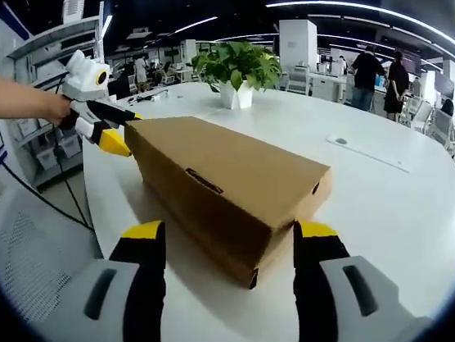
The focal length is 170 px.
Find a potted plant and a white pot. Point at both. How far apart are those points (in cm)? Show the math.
Potted plant: at (239, 68), depth ≈ 62.0 cm
White pot: at (236, 101), depth ≈ 71.5 cm
Offset in the image plane ≈ 11.1 cm
Depth offset = 71.5 - 62.0 = 9.5 cm
Distance = √(offset in the image plane² + depth offset²) = √(11.1² + 9.5²) = 14.6 cm
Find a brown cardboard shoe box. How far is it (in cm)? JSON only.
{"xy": [236, 189], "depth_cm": 11.8}
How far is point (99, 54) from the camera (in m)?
1.369
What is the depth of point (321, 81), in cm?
258.3
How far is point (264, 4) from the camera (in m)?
3.363
